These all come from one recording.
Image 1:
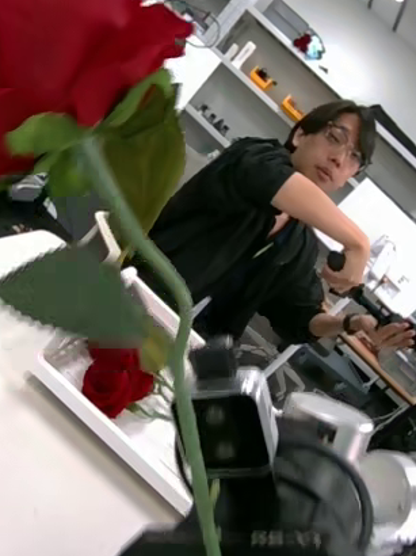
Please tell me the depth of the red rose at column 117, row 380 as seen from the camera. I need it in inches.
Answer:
28.0
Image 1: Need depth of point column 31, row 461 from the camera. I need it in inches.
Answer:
22.4
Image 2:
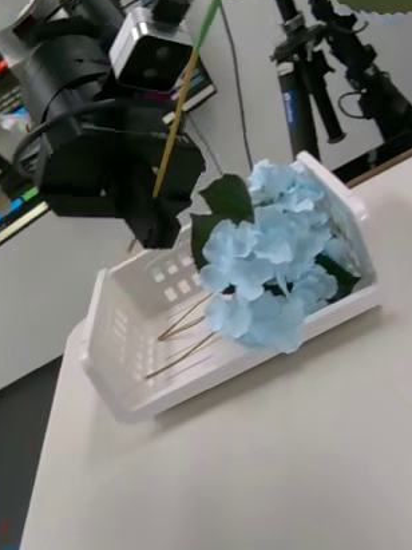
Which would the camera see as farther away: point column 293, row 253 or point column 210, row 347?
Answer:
point column 210, row 347
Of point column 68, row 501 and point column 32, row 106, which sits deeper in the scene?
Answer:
point column 68, row 501
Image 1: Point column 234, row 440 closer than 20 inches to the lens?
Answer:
Yes.
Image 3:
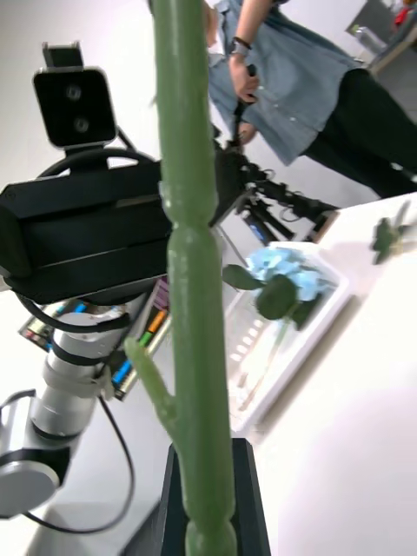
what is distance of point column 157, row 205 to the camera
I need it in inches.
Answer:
7.5
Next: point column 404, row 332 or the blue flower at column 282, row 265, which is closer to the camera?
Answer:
point column 404, row 332
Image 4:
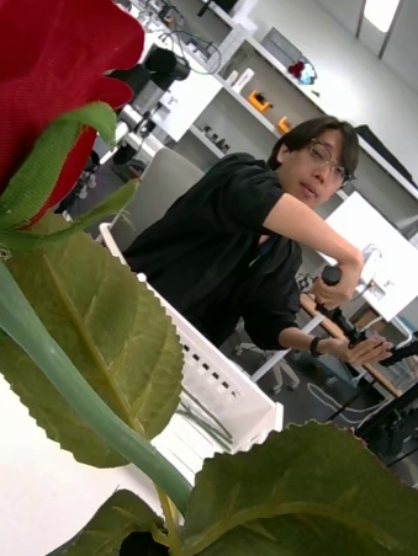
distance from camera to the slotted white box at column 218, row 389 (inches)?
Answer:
35.4
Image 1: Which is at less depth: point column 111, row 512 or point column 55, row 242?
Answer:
point column 111, row 512
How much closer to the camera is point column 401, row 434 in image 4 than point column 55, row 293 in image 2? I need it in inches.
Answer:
66.9
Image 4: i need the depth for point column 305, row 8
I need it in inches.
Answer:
215.5
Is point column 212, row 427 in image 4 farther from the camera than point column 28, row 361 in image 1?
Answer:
Yes.
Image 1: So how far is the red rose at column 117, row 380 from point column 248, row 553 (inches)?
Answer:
20.5
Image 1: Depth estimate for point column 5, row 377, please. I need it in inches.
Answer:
25.3
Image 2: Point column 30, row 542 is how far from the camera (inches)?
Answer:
22.9
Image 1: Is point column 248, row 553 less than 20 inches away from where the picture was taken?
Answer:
Yes.
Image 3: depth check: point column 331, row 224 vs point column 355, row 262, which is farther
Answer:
point column 331, row 224
